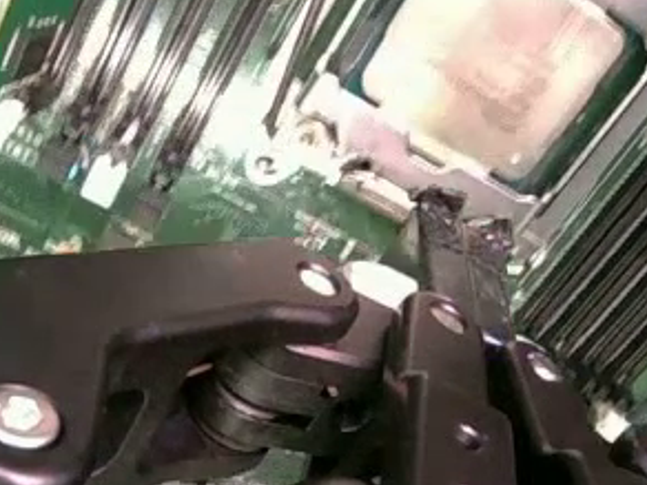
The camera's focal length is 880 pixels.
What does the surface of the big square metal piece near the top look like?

It is a pale, shiny metal with a blotchy, smudged pinkish-tan patch in the middle.

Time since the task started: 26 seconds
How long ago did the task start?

26 seconds ago

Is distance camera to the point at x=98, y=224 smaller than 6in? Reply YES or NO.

NO.

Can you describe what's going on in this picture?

A black robotic gripper reaches over a green circuit board. Its fingertips are close to the metal frame around a square processor. Rows of long, dark slots or modules run along both sides.

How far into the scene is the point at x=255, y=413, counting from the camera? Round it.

4in.

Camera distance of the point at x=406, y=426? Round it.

4in.

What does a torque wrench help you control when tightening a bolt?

How much turning force is applied

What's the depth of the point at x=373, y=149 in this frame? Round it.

8in.

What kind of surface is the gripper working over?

A green computer circuit board

